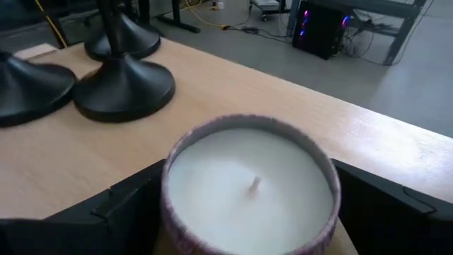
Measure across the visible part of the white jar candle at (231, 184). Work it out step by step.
Physical size ≈ 6.0 cm
Endpoints: (162, 184), (339, 184)
Size in pixels = 339 − 162 = 177 px
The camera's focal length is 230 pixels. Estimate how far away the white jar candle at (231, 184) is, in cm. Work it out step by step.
Distance = focal length × physical size / size in pixels = 230 × 6.0 / 177 = 7.8 cm
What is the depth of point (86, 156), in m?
0.124
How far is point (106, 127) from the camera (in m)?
0.142
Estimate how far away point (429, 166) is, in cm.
12.7
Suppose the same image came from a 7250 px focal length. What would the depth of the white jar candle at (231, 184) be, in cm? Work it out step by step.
Distance = focal length × physical size / size in pixels = 7250 × 6.0 / 177 = 245.8 cm
